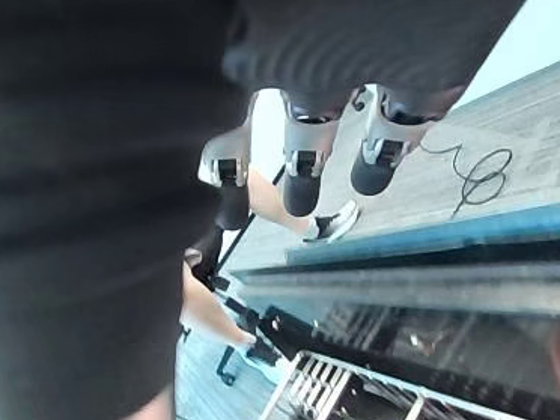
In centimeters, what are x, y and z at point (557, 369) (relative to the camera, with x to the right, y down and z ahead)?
(14.1, 8.3, 24.8)

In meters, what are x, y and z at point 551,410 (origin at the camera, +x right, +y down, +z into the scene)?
(0.152, 0.114, 0.268)

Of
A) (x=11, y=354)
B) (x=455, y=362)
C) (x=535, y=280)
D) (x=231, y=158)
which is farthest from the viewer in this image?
(x=455, y=362)

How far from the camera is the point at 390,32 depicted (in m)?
0.07

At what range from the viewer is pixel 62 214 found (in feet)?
0.19

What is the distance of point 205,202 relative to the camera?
0.07 metres

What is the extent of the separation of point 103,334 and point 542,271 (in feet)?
0.67

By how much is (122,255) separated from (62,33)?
0.097 feet

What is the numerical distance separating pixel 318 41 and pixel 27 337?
2.56 inches

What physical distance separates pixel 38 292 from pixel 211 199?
0.102 feet

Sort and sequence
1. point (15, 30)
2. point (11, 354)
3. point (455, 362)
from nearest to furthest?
point (15, 30) < point (11, 354) < point (455, 362)

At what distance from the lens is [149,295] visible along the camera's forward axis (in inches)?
2.94

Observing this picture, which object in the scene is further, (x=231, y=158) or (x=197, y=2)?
(x=231, y=158)

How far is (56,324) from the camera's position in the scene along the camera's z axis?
67mm

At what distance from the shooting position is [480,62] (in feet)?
0.28

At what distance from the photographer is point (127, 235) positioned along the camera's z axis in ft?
0.20

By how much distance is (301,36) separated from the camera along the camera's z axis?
7.3 centimetres

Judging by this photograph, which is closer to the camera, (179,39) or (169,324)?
(179,39)

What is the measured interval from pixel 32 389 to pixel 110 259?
0.03 meters

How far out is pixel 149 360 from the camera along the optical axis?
0.272 ft

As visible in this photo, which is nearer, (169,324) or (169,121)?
(169,121)

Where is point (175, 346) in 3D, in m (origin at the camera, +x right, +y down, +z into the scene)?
(-0.022, 0.029, 0.092)
